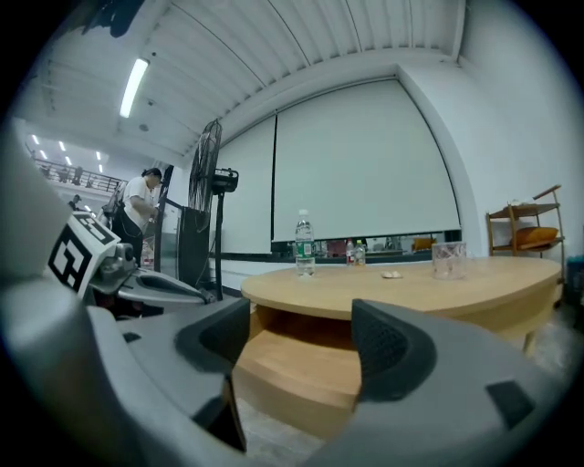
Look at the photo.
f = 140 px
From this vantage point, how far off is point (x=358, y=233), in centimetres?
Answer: Roughly 110.5 cm.
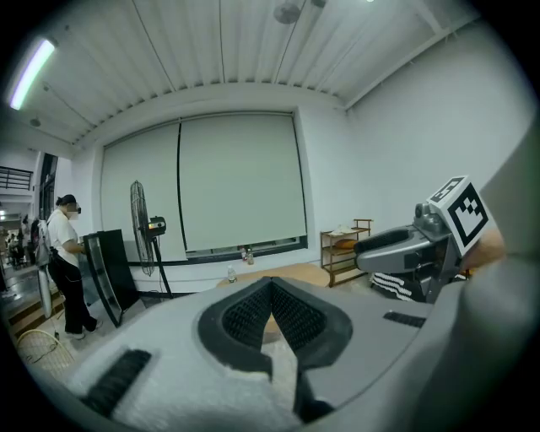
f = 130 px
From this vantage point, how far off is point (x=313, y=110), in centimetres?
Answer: Roughly 163.2 cm.
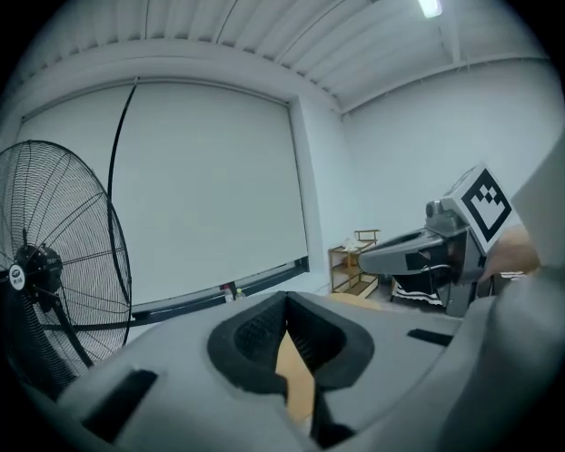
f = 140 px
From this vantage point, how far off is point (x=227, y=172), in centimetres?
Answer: Roughly 109.1 cm.
